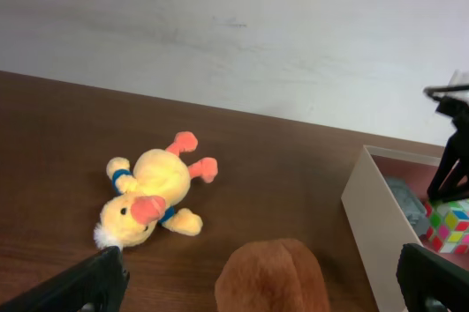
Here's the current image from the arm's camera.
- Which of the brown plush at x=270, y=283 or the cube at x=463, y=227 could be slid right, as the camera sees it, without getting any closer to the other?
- the cube
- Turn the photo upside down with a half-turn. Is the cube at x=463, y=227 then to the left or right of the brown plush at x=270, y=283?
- left
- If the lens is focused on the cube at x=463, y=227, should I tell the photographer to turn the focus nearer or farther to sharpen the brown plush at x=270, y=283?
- nearer
